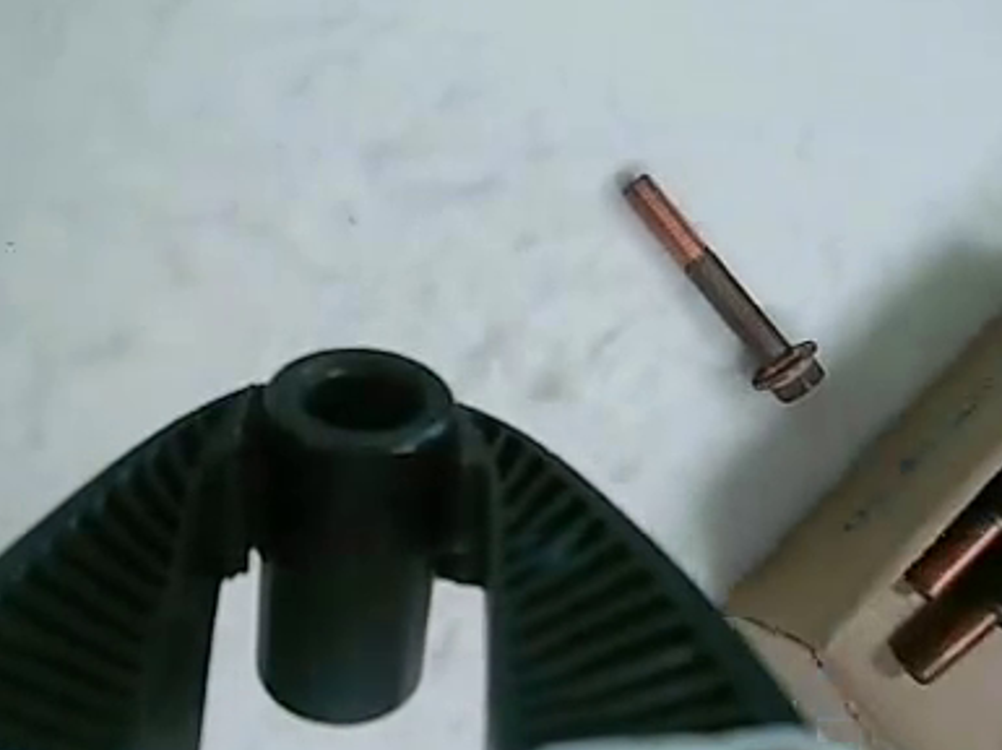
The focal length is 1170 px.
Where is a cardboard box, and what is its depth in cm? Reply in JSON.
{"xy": [948, 451], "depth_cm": 29.4}
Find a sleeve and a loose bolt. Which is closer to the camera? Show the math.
Sleeve: at (352, 621), depth ≈ 12.7 cm
Loose bolt: at (722, 285), depth ≈ 31.8 cm
Compare the depths: 12.7 < 31.8
Closer to the camera: sleeve
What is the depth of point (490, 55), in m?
0.324
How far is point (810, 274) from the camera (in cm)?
33.2
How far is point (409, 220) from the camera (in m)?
0.315
